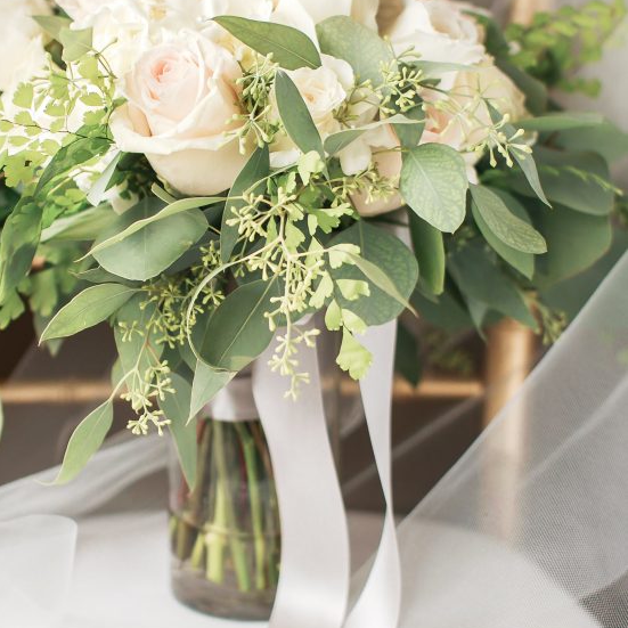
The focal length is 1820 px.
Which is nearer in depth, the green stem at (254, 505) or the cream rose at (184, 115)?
cream rose
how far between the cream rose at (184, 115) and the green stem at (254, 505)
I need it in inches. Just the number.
9.9
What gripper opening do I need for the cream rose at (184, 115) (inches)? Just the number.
2.7
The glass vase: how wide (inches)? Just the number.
2.3
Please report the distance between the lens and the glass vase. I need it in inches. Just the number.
38.3
